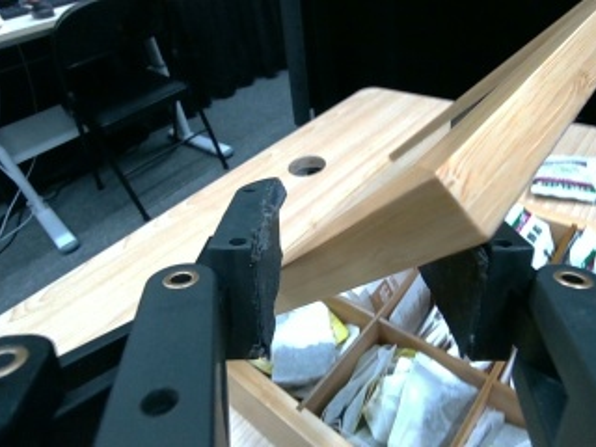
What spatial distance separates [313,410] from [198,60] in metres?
2.499

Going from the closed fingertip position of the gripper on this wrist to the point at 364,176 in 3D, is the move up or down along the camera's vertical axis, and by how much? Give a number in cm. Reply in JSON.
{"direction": "up", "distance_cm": 5.3}

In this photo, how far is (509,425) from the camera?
0.648 ft

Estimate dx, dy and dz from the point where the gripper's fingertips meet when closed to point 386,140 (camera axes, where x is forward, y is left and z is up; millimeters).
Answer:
(441, -110, 109)

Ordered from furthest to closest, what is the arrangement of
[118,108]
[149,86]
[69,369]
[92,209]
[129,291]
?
[92,209], [149,86], [118,108], [129,291], [69,369]

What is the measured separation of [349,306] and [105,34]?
57.99 inches

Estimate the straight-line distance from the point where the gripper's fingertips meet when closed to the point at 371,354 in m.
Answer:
0.149

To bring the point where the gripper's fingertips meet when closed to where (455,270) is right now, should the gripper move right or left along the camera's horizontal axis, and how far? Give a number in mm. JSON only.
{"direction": "right", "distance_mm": 23}

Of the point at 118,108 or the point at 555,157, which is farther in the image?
the point at 118,108

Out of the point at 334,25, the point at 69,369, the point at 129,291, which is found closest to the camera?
the point at 69,369

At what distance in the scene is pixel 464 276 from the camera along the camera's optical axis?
83mm

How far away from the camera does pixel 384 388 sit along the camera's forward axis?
8.35 inches

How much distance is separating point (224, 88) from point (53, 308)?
234.7 centimetres

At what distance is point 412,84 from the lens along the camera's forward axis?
3.656 ft

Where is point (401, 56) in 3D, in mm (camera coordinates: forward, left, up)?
(1107, -289, 464)

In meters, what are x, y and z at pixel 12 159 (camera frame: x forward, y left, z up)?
(1.678, 1.135, 0.256)

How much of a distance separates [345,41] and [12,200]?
5.410ft

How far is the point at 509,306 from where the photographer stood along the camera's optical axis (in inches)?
3.05

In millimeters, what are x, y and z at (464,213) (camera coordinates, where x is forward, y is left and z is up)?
(65, -27, 2)

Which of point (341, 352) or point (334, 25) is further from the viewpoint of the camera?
point (334, 25)

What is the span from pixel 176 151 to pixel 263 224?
2.151 m

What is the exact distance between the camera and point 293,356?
0.788 ft

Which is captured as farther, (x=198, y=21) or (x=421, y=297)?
(x=198, y=21)

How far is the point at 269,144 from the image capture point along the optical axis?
202.7 cm

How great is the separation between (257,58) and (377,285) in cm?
270.1

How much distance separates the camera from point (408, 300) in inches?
9.84

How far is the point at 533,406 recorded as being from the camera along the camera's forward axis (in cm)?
6.7
